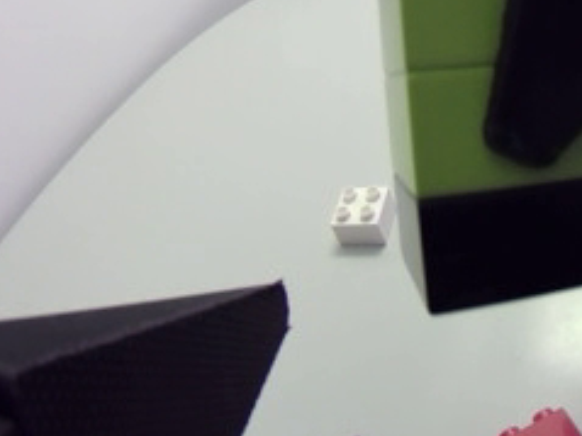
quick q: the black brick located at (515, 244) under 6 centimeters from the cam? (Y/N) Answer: N
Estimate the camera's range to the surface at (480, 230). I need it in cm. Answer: 8.0
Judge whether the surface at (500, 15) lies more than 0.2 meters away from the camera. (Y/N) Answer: N
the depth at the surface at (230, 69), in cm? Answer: 59.5
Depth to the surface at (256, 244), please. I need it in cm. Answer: 38.0
